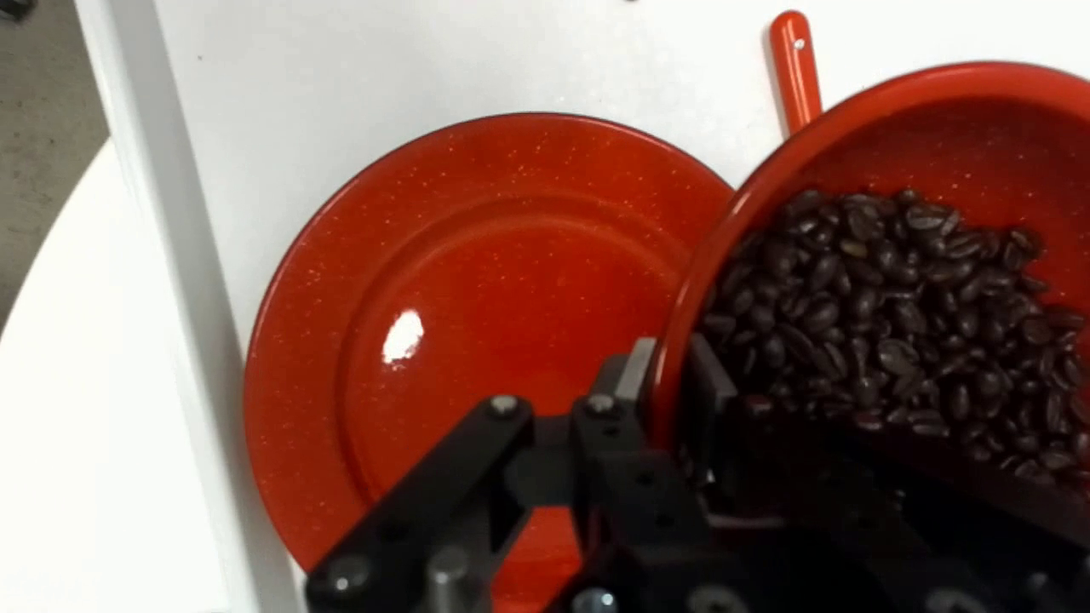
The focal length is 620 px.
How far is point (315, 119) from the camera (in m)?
0.284
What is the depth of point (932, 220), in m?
0.169
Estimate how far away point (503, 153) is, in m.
0.267
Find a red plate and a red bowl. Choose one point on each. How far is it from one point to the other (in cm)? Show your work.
Red plate: pixel (482, 269), depth: about 28.9 cm
Red bowl: pixel (966, 133), depth: about 15.3 cm
Offset across the image: about 13.5 cm
Depth offset = 28.9 - 15.3 = 13.6 cm
Distance = sqrt(offset across the image^2 + depth offset^2) = sqrt(13.5^2 + 13.6^2) = 19.2 cm
